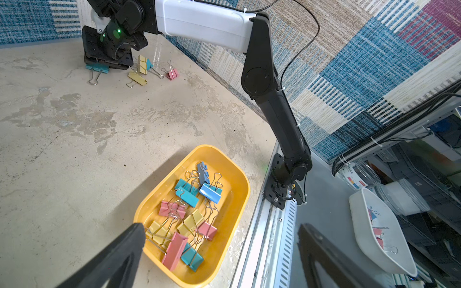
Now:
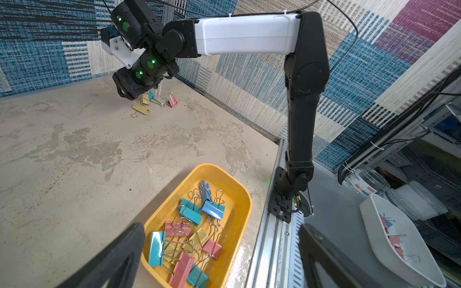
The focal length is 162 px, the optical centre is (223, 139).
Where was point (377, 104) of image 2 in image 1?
[385, 99]
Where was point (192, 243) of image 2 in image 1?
[187, 225]
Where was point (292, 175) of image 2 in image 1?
[290, 163]
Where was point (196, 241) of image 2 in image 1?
[191, 222]
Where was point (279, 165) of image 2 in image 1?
[277, 152]
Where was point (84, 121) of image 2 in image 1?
[74, 86]
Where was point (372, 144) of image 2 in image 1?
[372, 140]
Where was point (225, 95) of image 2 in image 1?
[228, 73]
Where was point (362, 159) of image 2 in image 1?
[359, 153]
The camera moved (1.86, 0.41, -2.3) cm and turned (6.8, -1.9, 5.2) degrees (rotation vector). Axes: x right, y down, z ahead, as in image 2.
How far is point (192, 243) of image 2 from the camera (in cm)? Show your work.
Same point in image 1: (187, 225)
Lens distortion: small, but non-square pixels can throw off triangulation
Depth: about 31.3 cm
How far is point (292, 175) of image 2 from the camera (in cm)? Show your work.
Same point in image 1: (290, 163)
Lens distortion: small
Corrected for the turn = (290, 163) rotated by (-6.8, 1.9, -5.2) degrees = (301, 177)
Parallax in x = 301 - 292 = 9 px, too small to triangulate
Depth: about 46.6 cm
